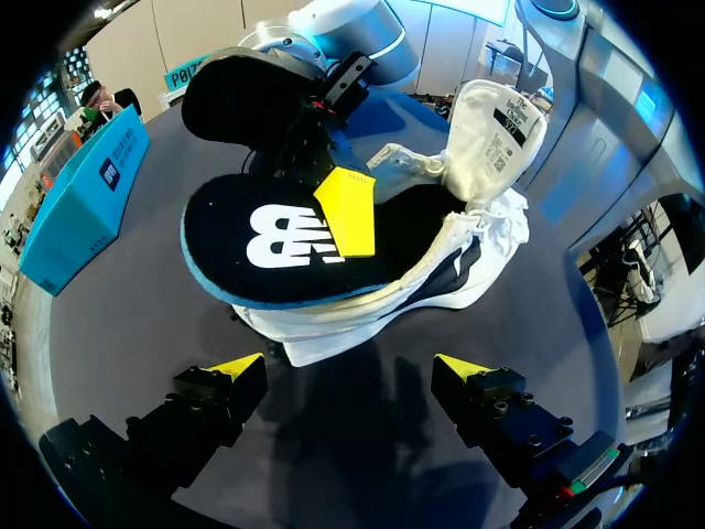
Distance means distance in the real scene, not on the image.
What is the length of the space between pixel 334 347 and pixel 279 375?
0.05 m

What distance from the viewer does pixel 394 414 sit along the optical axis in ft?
0.52

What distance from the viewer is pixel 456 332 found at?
0.19 m

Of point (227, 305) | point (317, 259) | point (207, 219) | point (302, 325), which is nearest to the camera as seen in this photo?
point (207, 219)

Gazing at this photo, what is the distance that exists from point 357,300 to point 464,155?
116mm

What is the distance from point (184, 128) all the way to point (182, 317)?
1.612ft

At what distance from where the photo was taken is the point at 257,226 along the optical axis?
8.1 cm

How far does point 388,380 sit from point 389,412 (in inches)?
1.08

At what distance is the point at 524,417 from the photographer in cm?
4.3

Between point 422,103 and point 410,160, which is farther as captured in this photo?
point 422,103

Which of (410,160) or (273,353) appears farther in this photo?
(273,353)

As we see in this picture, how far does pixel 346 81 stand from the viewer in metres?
0.10

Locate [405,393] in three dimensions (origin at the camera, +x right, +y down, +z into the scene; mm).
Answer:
(45, 101, 167)

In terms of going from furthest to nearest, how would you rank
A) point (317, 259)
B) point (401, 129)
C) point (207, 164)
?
1. point (401, 129)
2. point (207, 164)
3. point (317, 259)

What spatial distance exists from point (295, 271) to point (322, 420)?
0.14 m

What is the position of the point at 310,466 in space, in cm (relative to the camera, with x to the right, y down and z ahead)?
(-3.3, 15.8, 13.6)

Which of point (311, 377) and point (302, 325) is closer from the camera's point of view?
point (302, 325)

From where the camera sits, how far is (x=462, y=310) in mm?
200

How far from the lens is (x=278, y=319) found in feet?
0.38

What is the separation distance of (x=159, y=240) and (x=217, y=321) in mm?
159

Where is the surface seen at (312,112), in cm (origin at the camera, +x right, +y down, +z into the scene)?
(-2.2, -9.0, 11.0)

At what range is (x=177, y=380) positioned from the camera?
0.06 metres

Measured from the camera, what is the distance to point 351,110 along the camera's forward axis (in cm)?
12.5
